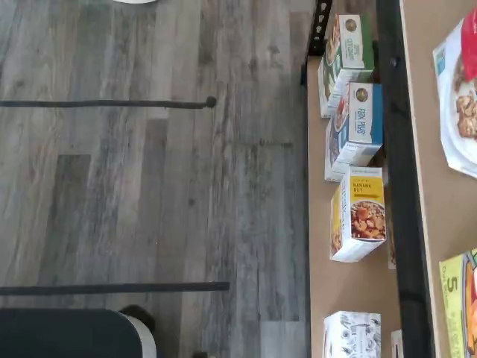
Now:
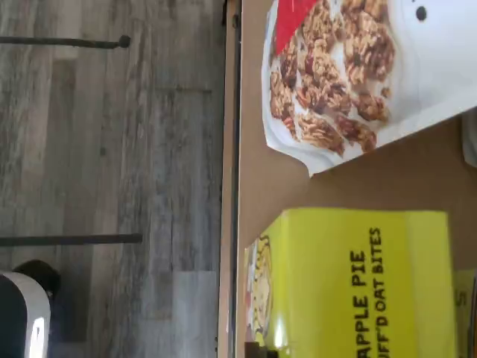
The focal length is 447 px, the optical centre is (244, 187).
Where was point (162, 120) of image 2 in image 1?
[246, 172]
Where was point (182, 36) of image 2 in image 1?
[264, 95]
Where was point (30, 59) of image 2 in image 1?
[125, 119]
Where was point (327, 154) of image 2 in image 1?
out of view
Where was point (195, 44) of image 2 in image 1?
[275, 102]
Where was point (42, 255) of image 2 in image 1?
[136, 301]
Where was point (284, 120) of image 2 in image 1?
[475, 138]
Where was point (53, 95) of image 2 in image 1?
[146, 151]
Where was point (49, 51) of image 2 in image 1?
[143, 112]
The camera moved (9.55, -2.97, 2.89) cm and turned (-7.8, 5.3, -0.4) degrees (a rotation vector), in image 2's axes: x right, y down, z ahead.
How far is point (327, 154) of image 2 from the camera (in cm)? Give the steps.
In image 1: out of view, so can't triangulate
Estimated depth ≈ 25.0 cm
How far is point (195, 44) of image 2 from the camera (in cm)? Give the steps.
In image 1: (275, 102)
Lens distortion: small
With the camera's turn undone = (275, 102) rotated by (7.8, -5.3, 0.4) degrees = (235, 37)
Disparity in x = 235 - 195 = 40 px
Pixels from centre = 235 - 244 = -9 px
Depth = (focal length · move right - pixels from centre · move ahead) / disparity = (447 · 9.55 - (-9) · 2.89) / 40 = (4268.85 - (-26.01)) / 40 = 4294.86 / 40 = 107.4 cm
